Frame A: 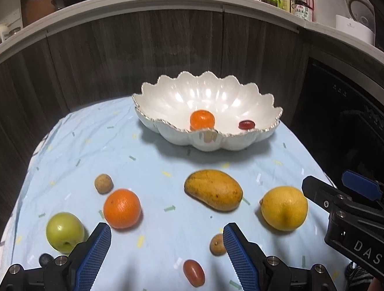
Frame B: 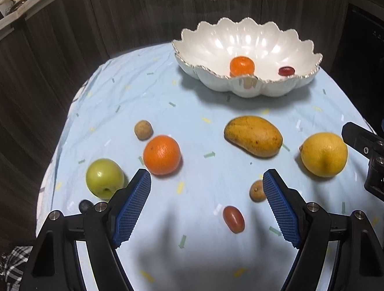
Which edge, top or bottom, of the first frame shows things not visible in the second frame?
Top.

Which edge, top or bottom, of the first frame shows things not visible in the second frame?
Top.

